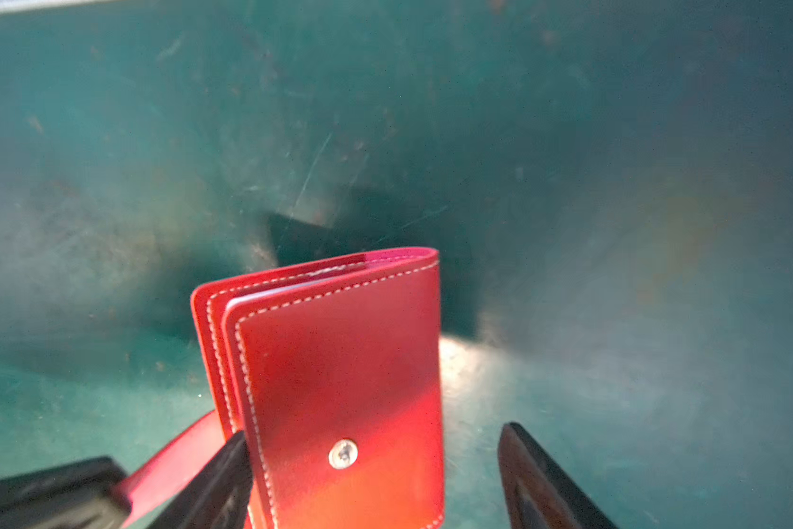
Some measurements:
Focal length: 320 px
(1) How far ahead of your fingertips is the red card holder at (321, 335), counting only the way the gripper faces in centimeters? Format: JSON
Solution: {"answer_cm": 1.2}
(2) Lateral shift needed to align the end effector with the red card holder at (321, 335) in centimeters? Format: JSON Use signs: + is left.
Solution: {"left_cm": 1.3}
